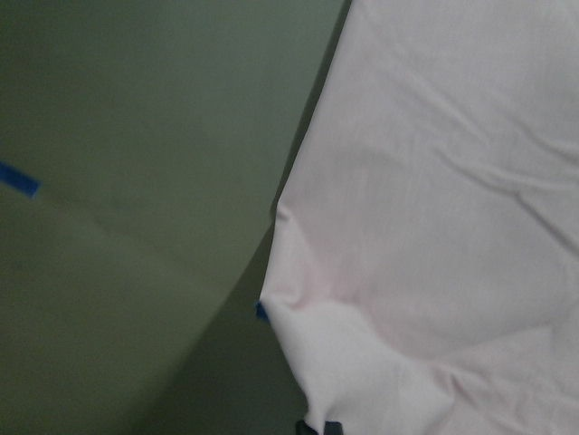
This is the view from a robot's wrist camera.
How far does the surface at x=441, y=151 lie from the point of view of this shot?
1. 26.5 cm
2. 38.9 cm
1. 26.5 cm
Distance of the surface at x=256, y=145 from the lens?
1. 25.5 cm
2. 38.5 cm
1. 25.5 cm
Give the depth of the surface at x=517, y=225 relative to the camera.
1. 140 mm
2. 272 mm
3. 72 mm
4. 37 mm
2. 272 mm
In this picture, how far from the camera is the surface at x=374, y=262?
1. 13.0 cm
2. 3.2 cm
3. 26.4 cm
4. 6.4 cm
3. 26.4 cm
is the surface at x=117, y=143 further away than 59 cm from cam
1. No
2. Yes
1. No
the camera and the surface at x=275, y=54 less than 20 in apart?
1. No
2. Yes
2. Yes
